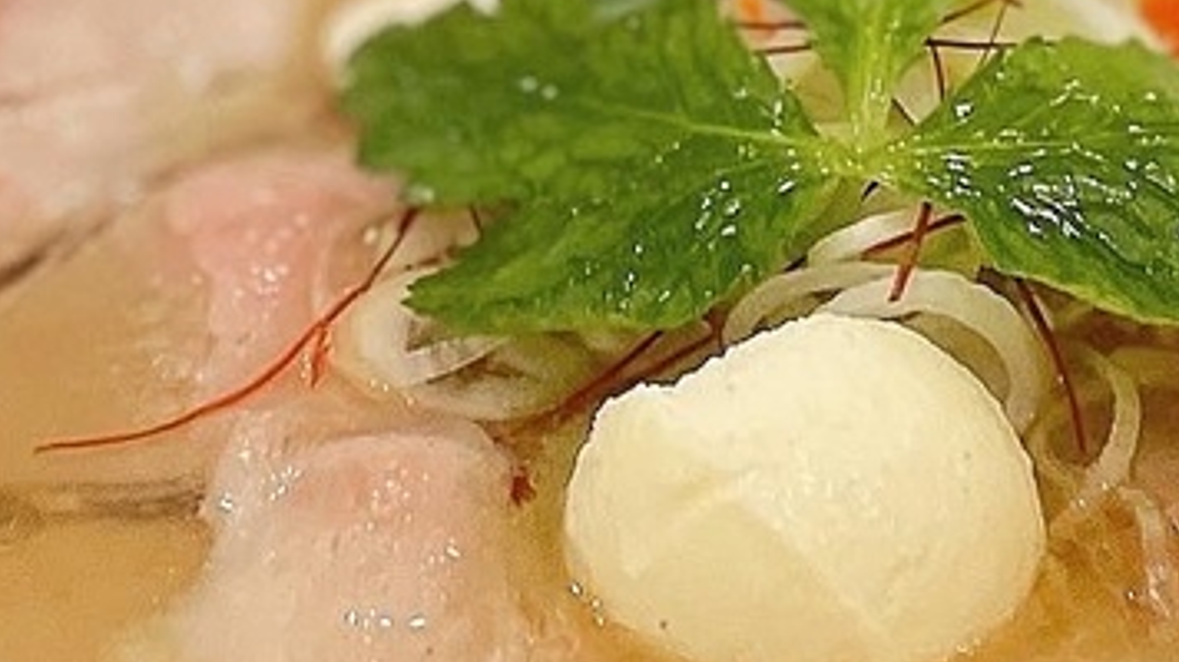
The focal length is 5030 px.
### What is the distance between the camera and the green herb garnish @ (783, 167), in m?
0.345m

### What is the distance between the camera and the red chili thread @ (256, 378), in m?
0.366m

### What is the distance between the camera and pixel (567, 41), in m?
0.365m

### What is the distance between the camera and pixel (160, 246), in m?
0.381m

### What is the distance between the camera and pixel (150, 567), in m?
0.351m

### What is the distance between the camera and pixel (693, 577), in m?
0.332m

